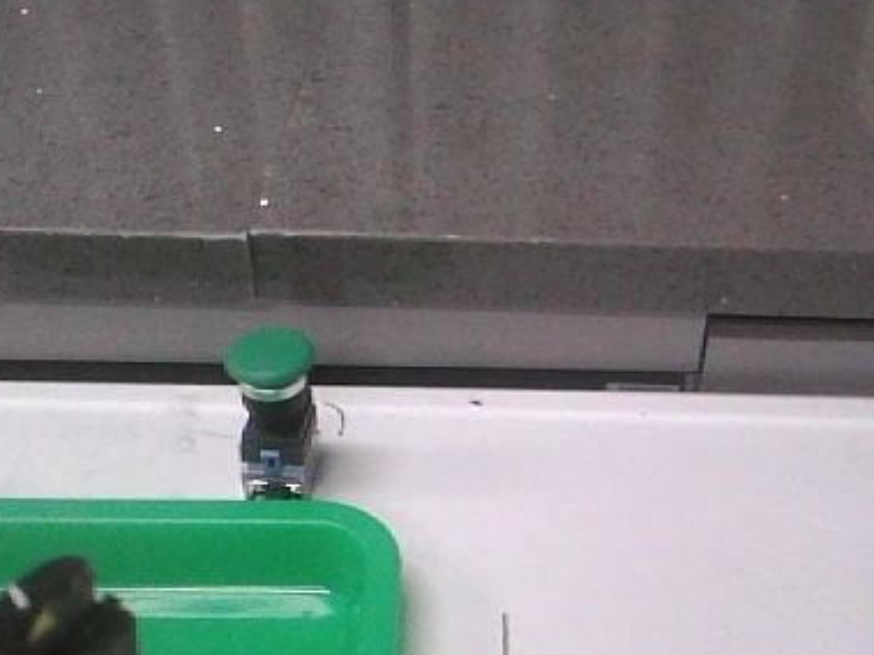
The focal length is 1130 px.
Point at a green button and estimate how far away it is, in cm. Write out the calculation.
Location: (273, 356)
Edge pixels: (227, 358), (312, 358)
Size in the image = 312 - 227 = 85 px
True size ~ 3.6 cm
Distance from the camera = focal length * true size / size in the image = 1130 * 3.6 / 85 = 47.9 cm
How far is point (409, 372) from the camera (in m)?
0.599
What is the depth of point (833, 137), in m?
0.634
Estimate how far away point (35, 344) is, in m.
0.583
